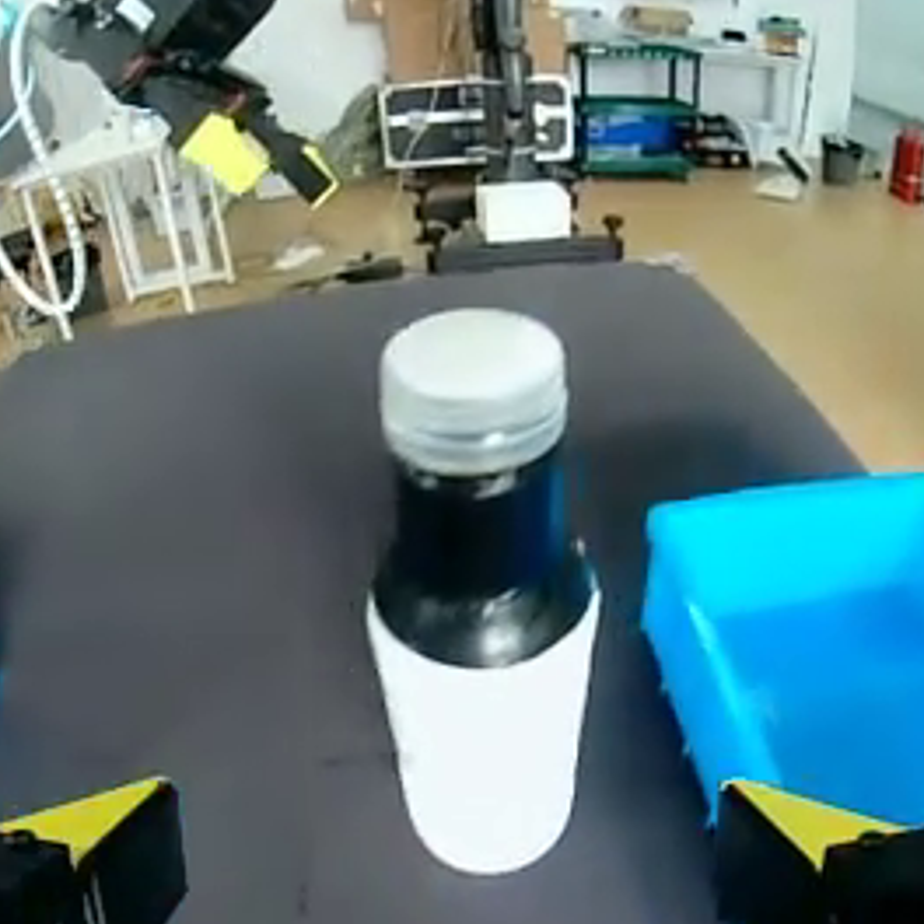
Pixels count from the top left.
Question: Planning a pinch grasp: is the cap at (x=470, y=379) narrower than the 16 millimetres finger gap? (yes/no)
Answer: no

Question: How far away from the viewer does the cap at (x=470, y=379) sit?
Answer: Around 0.149 metres.

